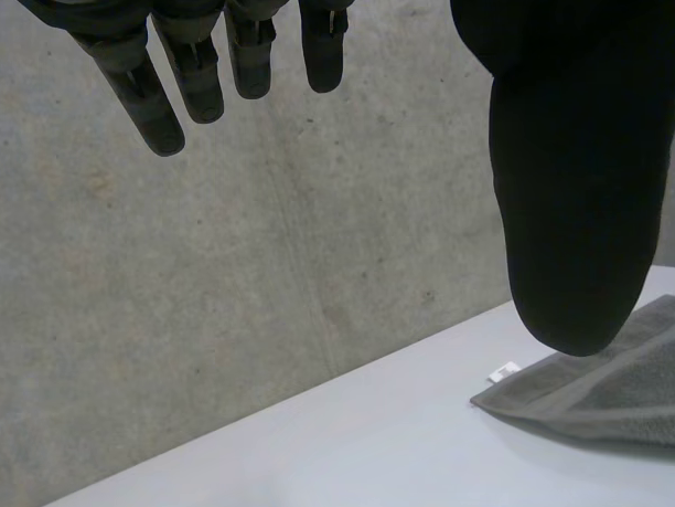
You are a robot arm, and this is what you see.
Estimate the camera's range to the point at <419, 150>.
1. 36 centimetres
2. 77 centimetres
2.
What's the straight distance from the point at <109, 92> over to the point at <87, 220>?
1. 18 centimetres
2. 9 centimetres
1.
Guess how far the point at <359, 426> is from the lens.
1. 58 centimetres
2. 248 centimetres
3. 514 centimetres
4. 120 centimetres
1.
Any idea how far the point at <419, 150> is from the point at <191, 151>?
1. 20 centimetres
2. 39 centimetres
2.
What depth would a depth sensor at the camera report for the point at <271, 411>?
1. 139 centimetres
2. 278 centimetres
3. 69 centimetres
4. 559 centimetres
3.
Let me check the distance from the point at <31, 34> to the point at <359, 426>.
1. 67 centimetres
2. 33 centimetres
1.
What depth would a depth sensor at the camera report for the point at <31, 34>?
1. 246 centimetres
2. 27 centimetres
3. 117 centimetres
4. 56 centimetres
4.
